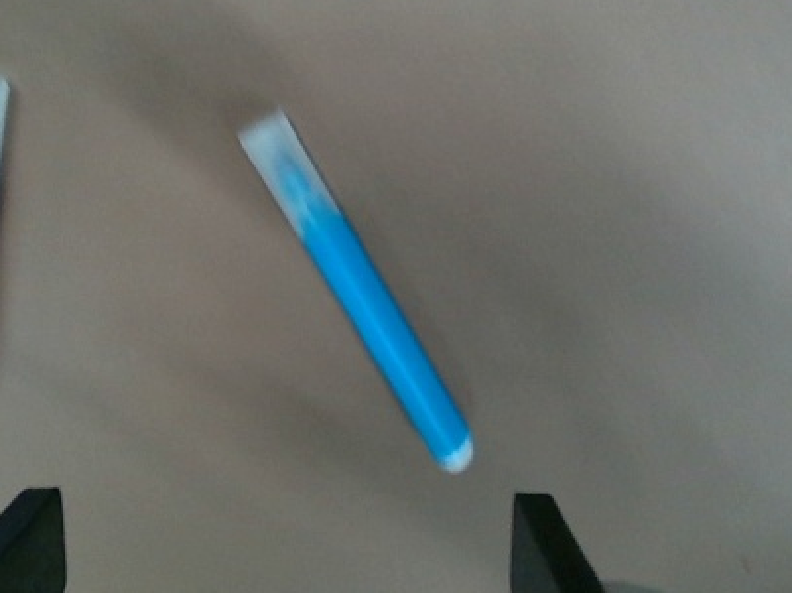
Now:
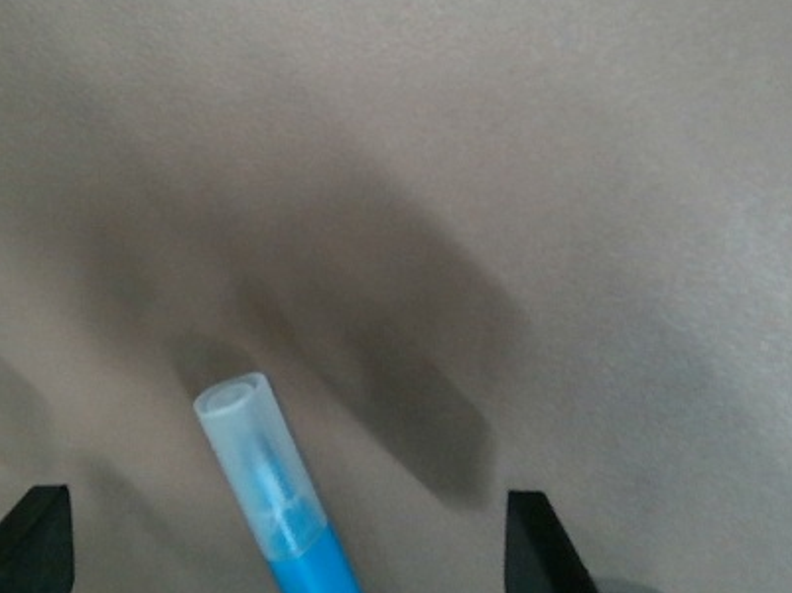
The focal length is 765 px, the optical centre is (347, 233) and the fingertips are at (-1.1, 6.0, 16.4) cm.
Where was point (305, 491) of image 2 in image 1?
[320, 190]
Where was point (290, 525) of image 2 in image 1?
[313, 212]
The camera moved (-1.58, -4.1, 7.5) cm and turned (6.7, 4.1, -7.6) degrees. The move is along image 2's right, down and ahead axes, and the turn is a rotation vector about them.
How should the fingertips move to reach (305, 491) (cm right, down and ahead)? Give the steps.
Same point in image 1: (320, 190)
Lens distortion: small
Corrected for the turn = (320, 190) rotated by (-6.7, -4.1, 7.6) degrees = (265, 272)
Shift in y = 272 - 491 = -219 px
Pixels from centre = 272 - 233 = 39 px
Depth = (focal length * move down - pixels from centre * move ahead) / shift = (765 * (-4.1) - 39 * 7.5) / (-219) = (-3136.5 - 292.5) / (-219) = -3429 / (-219) = 15.7 cm
Right of the camera = (x - centre x) * depth / focal length = (305 - 347) * 15.7 / 765 = -0.9 cm
Down from the camera = (y - centre y) * depth / focal length = (491 - 233) * 15.7 / 765 = 5.3 cm
Offset = (right, down, depth) - fingertips = (-0.9, 5.3, 15.7) - (-1.1, 6.0, 16.4) = (0.2, -0.7, -0.7) cm
Between the fingers? yes
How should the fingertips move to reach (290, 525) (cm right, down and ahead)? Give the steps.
Same point in image 1: (313, 212)
Lens distortion: small
Corrected for the turn = (313, 212) rotated by (-6.7, -4.1, 7.6) degrees = (255, 294)
Shift in y = 294 - 525 = -231 px
Pixels from centre = 294 - 233 = 61 px
Depth = (focal length * move down - pixels from centre * move ahead) / shift = (765 * (-4.1) - 61 * 7.5) / (-231) = (-3136.5 - 457.5) / (-231) = -3594 / (-231) = 15.6 cm
Right of the camera = (x - centre x) * depth / focal length = (290 - 347) * 15.6 / 765 = -1.2 cm
Down from the camera = (y - centre y) * depth / focal length = (525 - 233) * 15.6 / 765 = 6.0 cm
Offset = (right, down, depth) - fingertips = (-1.2, 6.0, 15.6) - (-1.1, 6.0, 16.4) = (-0.1, 0.0, -0.8) cm
Between the fingers? yes
